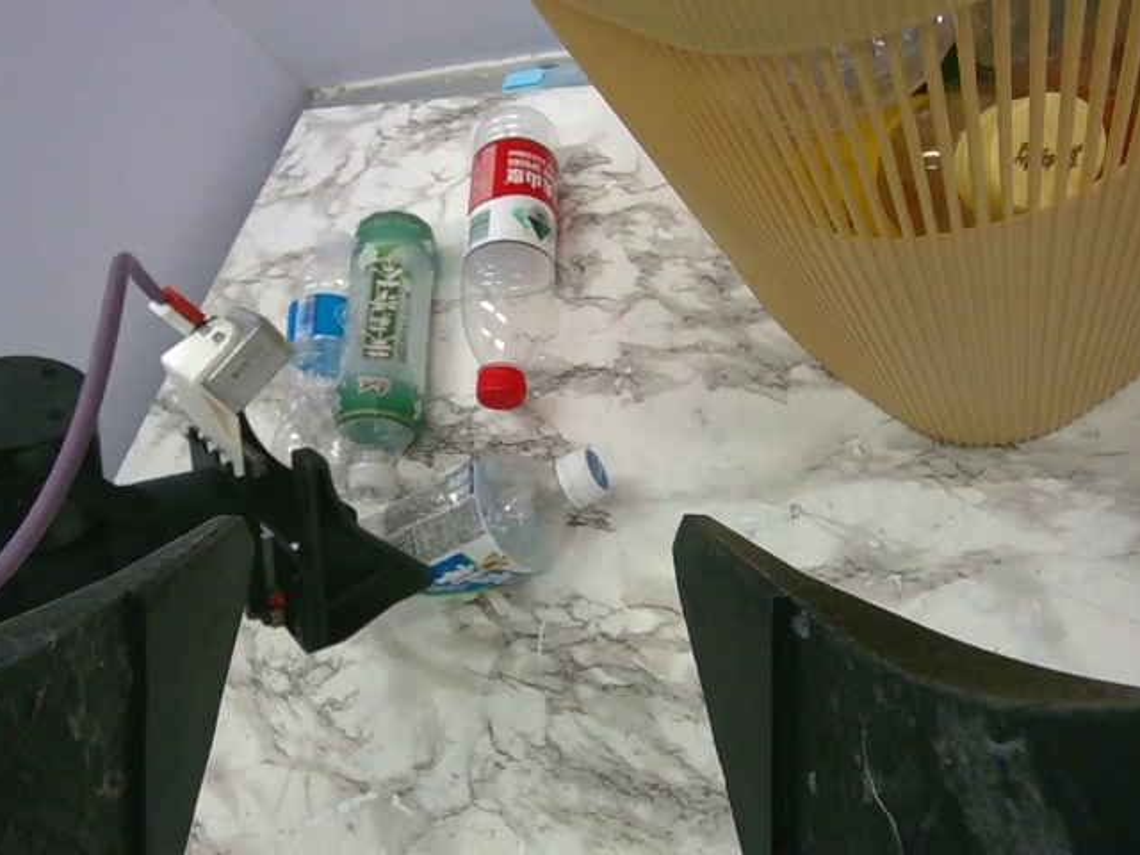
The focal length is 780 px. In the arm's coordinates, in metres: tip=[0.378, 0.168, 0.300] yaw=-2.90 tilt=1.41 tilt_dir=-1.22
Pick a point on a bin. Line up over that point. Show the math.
Bin: at (952, 164)
Spot straight below the gripper: (807, 716)
Gap right in the image ≈ 0.104 m
Gap up in the image ≈ 0.090 m
Image right, in the arm's axes = (cos(yaw), sin(yaw)) = (cos(-2.90), sin(-2.90)) = (-0.971, -0.239)
Image up, in the arm's axes = (-sin(yaw), cos(yaw)) = (0.239, -0.971)
Move = gap right × image right + gap up × image up = 0.104 × (-0.971, -0.239) + 0.090 × (0.239, -0.971) = (-0.079, -0.112) m
New position = tip + move = (0.378, 0.168) + (-0.079, -0.112) = (0.299, 0.056) m
Distance to move = √((-0.079)² + (-0.112)²) = 0.137 m
Already lined up (within 0.02 m)? 0.137 ≥ 0.02, so no
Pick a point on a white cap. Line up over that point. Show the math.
White cap: at (579, 467)
Spot straight below the gripper: (807, 716)
Gap right in the image ≈ -0.085 m
Gap up in the image ≈ 0.133 m
Image right, in the arm's axes = (cos(yaw), sin(yaw)) = (cos(-2.90), sin(-2.90)) = (-0.971, -0.239)
Image up, in the arm's axes = (-sin(yaw), cos(yaw)) = (0.239, -0.971)
Move = gap right × image right + gap up × image up = -0.085 × (-0.971, -0.239) + 0.133 × (0.239, -0.971) = (0.114, -0.109) m
New position = tip + move = (0.378, 0.168) + (0.114, -0.109) = (0.492, 0.059) m
Distance to move = √(0.114² + (-0.109)²) = 0.158 m
Already lined up (within 0.02 m)? 0.158 ≥ 0.02, so no
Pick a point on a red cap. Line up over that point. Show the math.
Red cap: at (501, 378)
Spot straight below the gripper: (807, 716)
Gap right in the image ≈ -0.133 m
Gap up in the image ≈ 0.208 m
Image right, in the arm's axes = (cos(yaw), sin(yaw)) = (cos(-2.90), sin(-2.90)) = (-0.971, -0.239)
Image up, in the arm's axes = (-sin(yaw), cos(yaw)) = (0.239, -0.971)
Move = gap right × image right + gap up × image up = -0.133 × (-0.971, -0.239) + 0.208 × (0.239, -0.971) = (0.179, -0.170) m
New position = tip + move = (0.378, 0.168) + (0.179, -0.170) = (0.557, -0.002) m
Distance to move = √(0.179² + (-0.170)²) = 0.247 m
Already lined up (within 0.02 m)? 0.247 ≥ 0.02, so no
